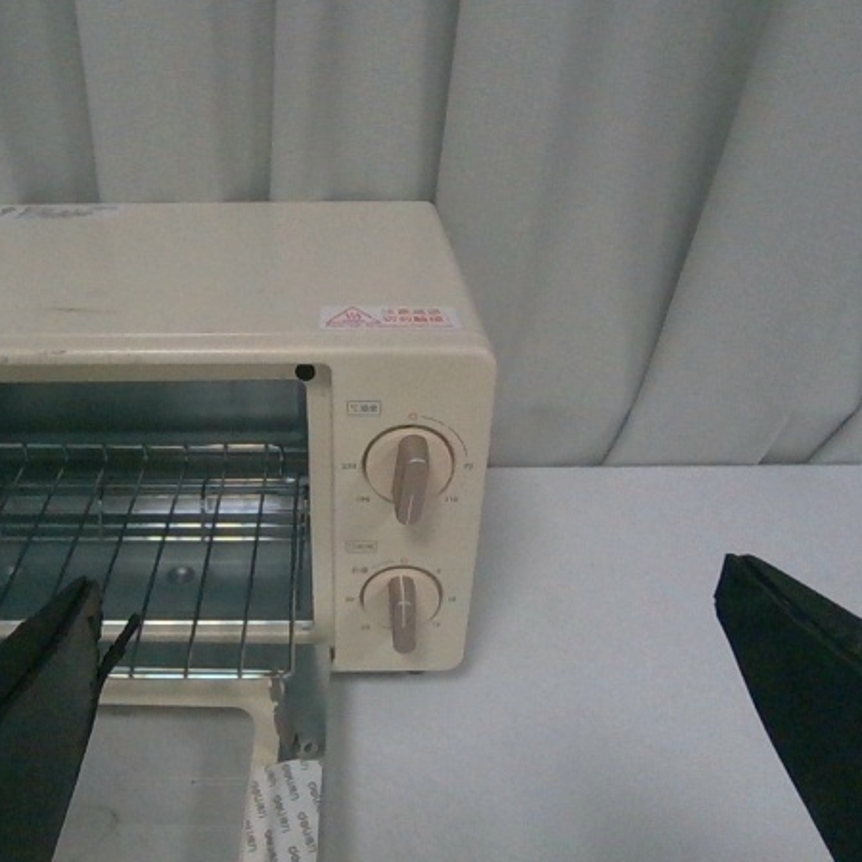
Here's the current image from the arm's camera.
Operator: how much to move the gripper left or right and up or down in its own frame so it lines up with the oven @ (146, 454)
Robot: left: 12.2 centimeters; down: 20.4 centimeters
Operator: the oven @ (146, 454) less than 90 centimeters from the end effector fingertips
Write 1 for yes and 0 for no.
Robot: 1
